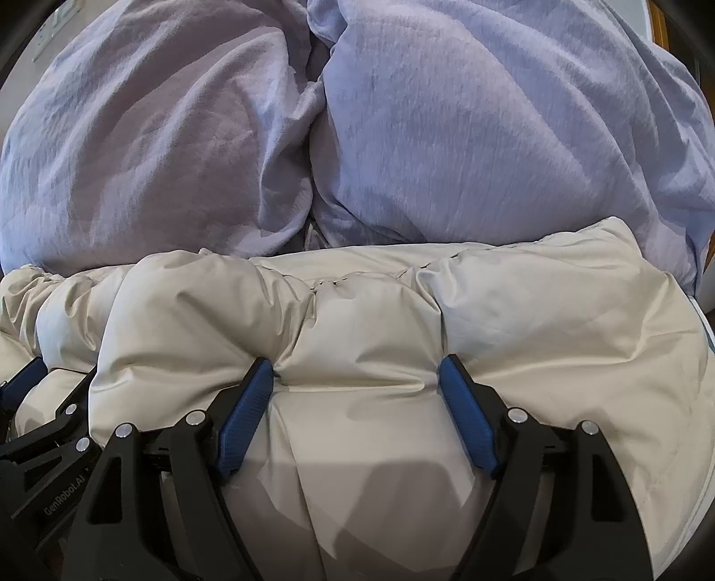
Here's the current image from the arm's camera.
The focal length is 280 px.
the spot at (x=190, y=170) farther than the spot at (x=216, y=328) by = 0.05 metres
viewer distance to the spot at (x=280, y=191) = 0.18 metres
Distance (the spot at (x=241, y=288), the spot at (x=190, y=170)) = 0.11 metres
far object the spot at (x=294, y=181) vs the spot at (x=355, y=446) = the spot at (x=294, y=181)
